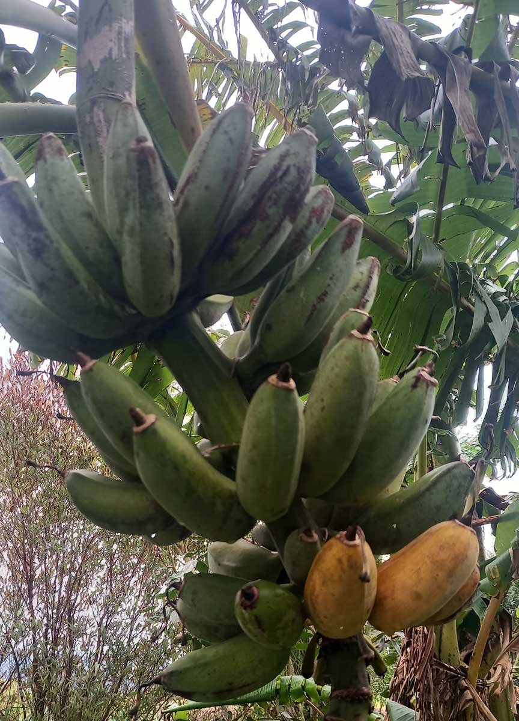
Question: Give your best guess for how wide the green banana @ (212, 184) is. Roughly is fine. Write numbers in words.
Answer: Four centimetres

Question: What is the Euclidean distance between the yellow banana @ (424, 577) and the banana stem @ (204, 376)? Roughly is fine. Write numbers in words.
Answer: Twenty-three centimetres

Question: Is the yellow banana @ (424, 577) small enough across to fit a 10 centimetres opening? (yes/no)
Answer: Yes

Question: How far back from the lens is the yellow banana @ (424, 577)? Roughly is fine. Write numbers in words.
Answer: Fifty centimetres

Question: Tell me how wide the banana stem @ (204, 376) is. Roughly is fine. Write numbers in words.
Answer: Five centimetres

